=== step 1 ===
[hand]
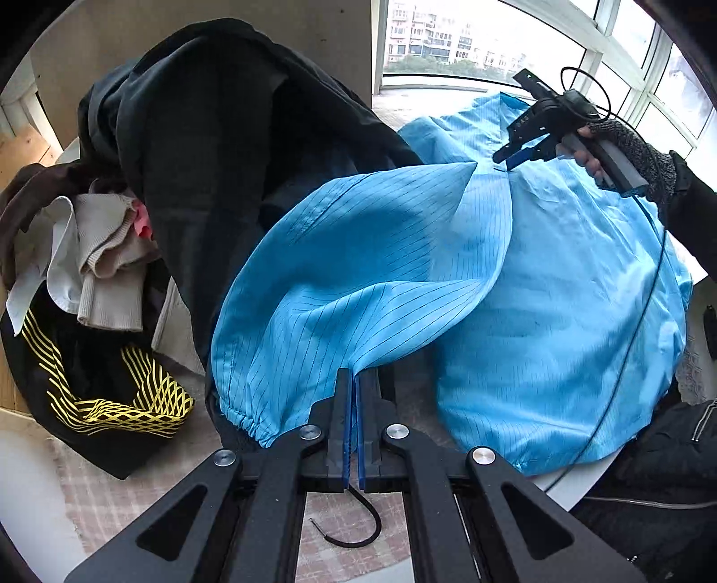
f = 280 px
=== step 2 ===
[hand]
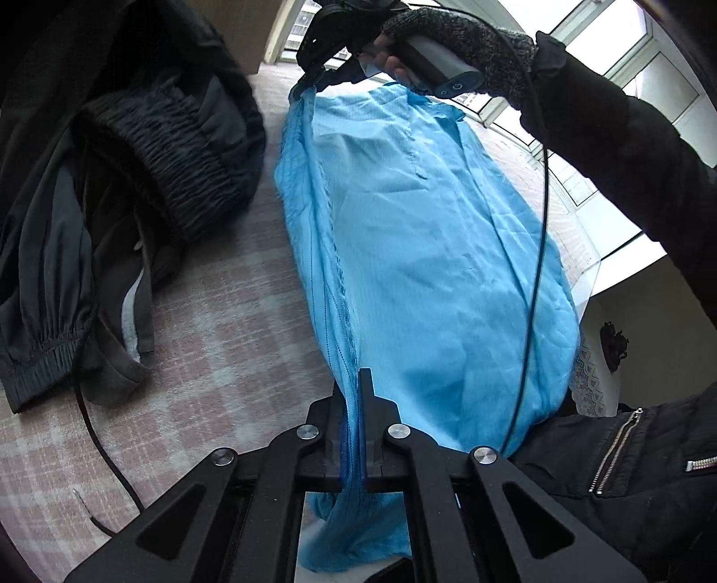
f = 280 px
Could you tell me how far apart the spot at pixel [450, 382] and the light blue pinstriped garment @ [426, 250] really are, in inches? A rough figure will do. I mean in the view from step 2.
5 inches.

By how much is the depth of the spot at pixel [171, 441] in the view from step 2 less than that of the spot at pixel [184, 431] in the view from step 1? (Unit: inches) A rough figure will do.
3 inches.

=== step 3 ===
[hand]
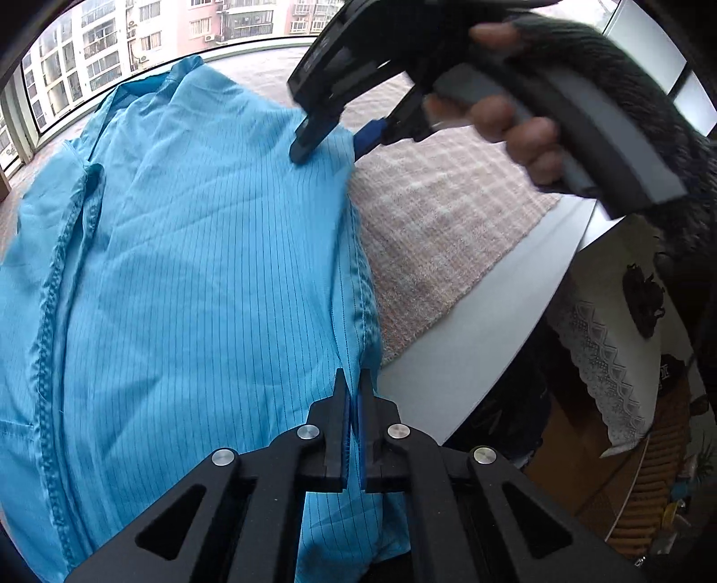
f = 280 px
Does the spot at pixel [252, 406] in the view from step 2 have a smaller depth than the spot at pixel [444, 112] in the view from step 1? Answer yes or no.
Yes.

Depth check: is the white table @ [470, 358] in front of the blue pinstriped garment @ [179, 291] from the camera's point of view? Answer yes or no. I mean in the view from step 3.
No.

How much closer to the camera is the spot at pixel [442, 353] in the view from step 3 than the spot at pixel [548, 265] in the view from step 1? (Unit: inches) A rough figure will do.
3 inches.

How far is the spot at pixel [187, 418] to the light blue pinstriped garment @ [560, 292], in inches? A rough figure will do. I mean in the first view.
16 inches.

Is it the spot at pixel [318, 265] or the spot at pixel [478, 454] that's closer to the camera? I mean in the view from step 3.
The spot at pixel [478, 454].

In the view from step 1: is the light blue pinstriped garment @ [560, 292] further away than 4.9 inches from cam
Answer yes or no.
Yes.

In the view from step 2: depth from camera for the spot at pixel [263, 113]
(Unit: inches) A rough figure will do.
11 inches.

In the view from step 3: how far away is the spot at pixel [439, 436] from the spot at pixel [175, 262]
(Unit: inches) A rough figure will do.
8 inches.

